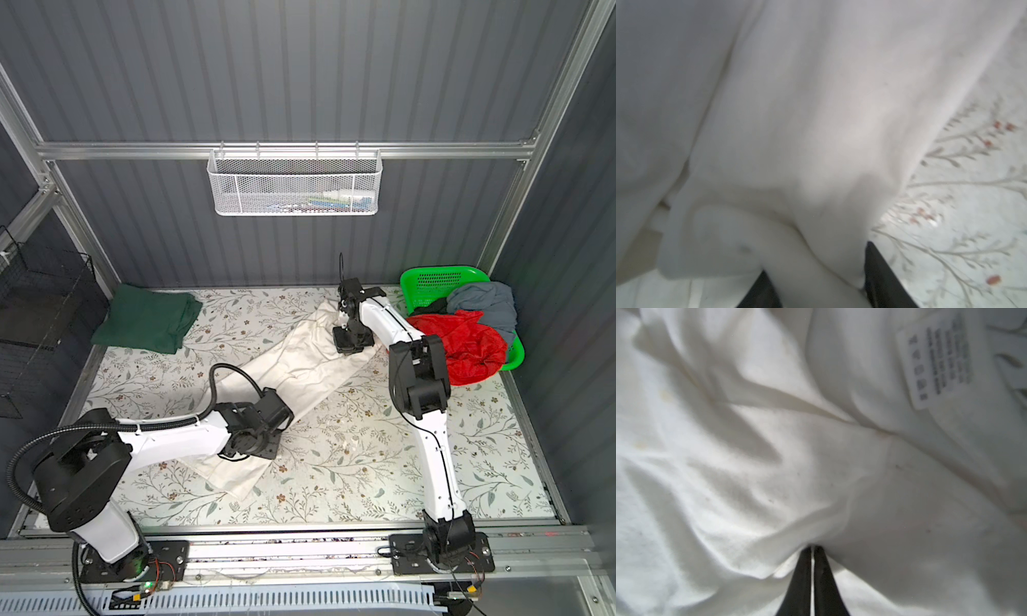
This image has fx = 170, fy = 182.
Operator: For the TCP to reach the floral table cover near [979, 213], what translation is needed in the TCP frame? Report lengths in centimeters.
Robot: 8.7 cm right, then 1.7 cm up, then 1.0 cm forward
